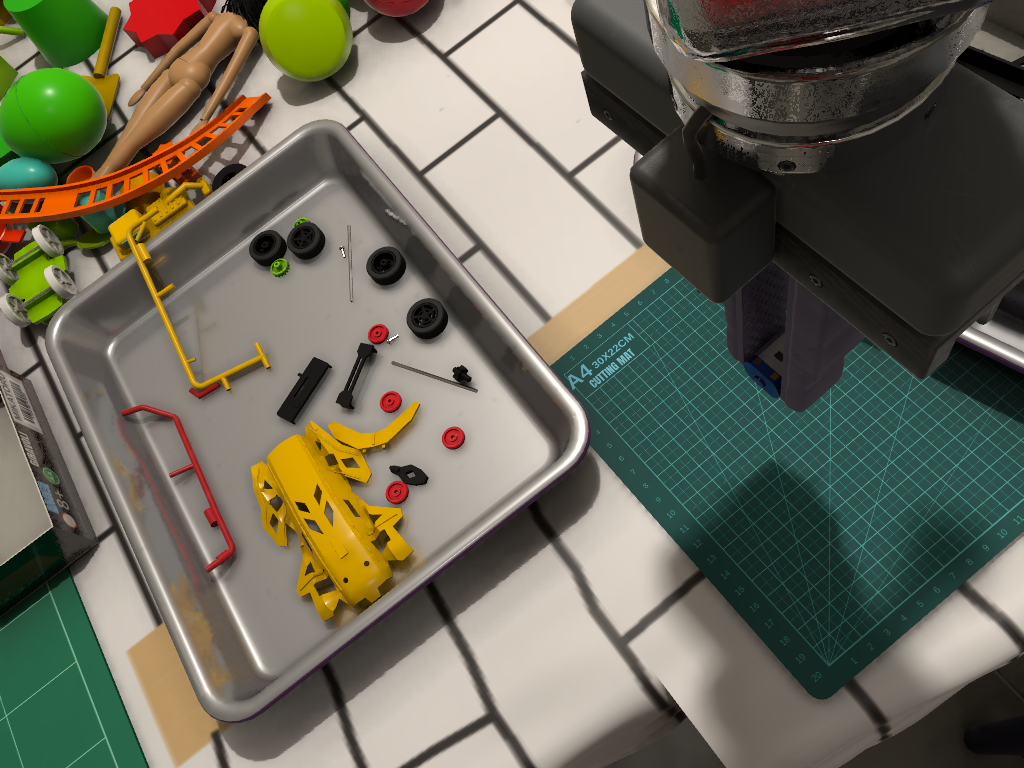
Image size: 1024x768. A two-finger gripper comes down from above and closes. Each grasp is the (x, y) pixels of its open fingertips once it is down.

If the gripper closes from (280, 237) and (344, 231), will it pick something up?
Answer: No

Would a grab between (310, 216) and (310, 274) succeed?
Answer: Yes

